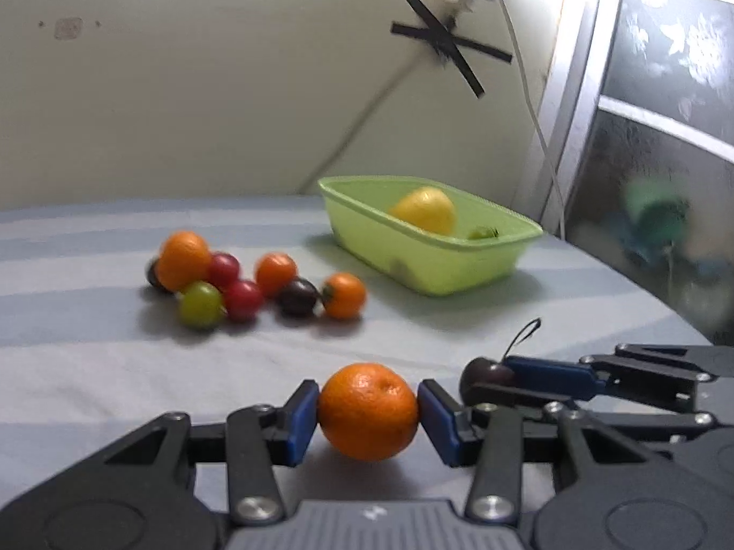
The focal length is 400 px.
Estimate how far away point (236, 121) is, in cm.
43.1
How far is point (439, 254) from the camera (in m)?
0.270
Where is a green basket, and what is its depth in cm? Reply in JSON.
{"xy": [434, 256], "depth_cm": 27.3}
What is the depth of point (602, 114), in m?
0.567
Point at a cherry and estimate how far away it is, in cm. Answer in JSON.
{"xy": [488, 376], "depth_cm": 16.8}
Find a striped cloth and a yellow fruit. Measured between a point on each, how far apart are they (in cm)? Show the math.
Striped cloth: pixel (97, 357), depth ≈ 17.5 cm
Yellow fruit: pixel (426, 210), depth ≈ 32.2 cm
Gap in the image plane ≈ 21.8 cm
Depth gap = 32.2 - 17.5 = 14.7 cm
Distance = √(gap in the image plane² + depth gap²) = √(21.8² + 14.7²) = 26.3 cm
